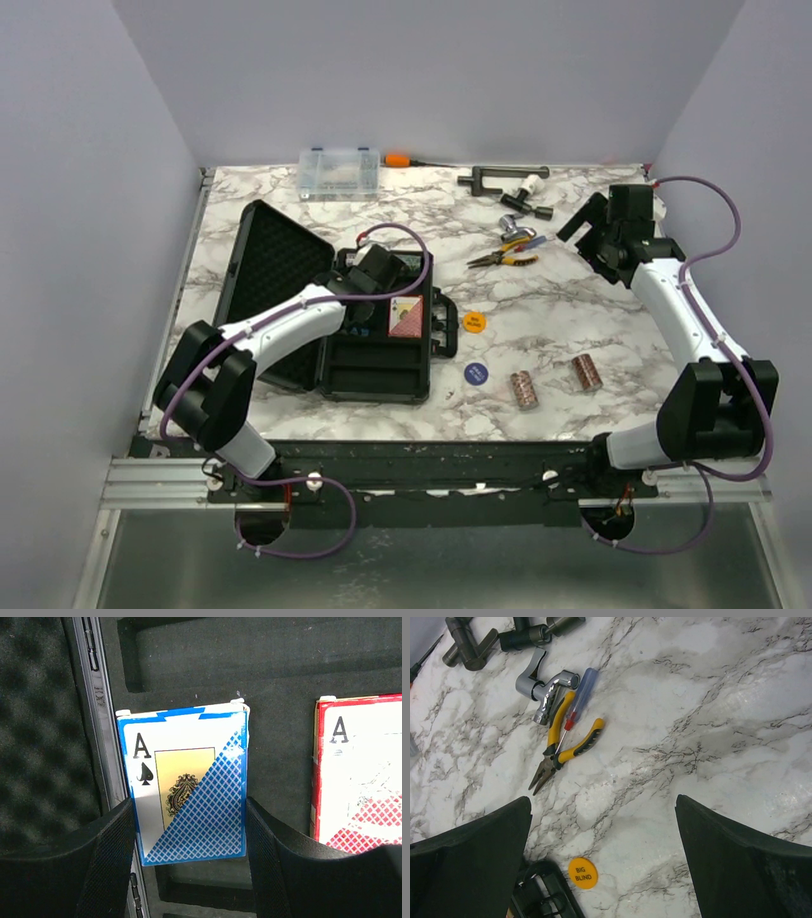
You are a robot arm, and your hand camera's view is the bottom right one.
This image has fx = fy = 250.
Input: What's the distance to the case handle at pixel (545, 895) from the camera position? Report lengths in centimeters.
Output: ~37.2 centimeters
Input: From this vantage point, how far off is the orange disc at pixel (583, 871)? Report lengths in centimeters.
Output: ~36.0 centimeters
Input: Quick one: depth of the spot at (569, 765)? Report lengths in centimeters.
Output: ~34.5 centimeters
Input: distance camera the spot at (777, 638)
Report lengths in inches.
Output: ~9.0 inches
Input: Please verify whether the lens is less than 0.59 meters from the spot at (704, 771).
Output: yes
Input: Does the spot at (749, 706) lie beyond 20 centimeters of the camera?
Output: yes
